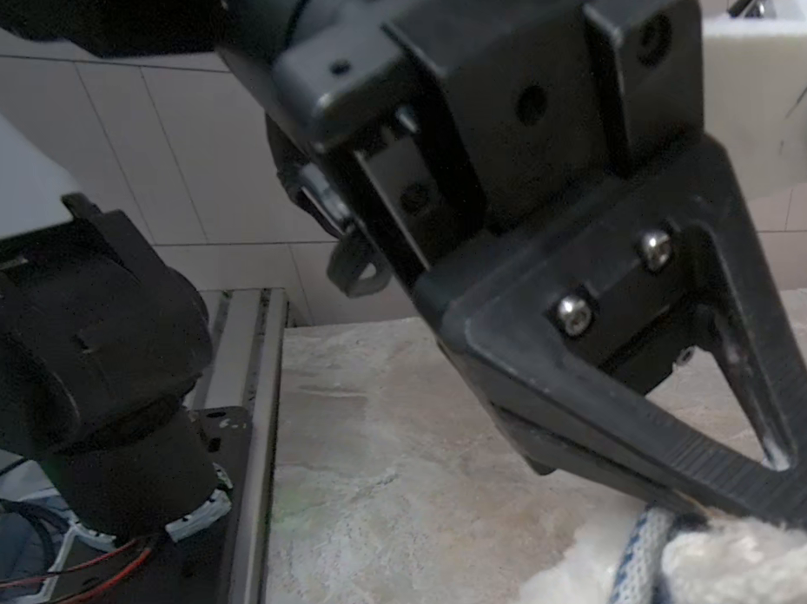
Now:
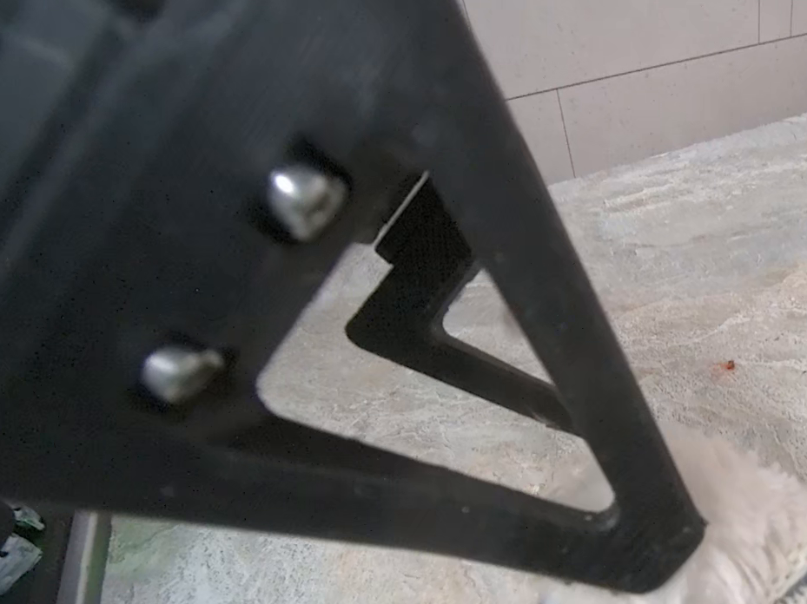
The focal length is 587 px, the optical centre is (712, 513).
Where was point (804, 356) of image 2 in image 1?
hidden
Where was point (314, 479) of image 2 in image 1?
moved
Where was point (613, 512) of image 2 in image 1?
moved
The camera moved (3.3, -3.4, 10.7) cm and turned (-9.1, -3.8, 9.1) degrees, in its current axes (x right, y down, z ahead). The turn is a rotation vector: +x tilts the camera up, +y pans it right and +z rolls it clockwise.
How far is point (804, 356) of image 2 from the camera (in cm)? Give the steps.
Same point in image 1: hidden, so can't triangulate
Depth ≈ 34.6 cm
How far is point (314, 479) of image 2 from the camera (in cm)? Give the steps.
Same point in image 1: it moved, so can't triangulate
Depth ≈ 6.9 cm
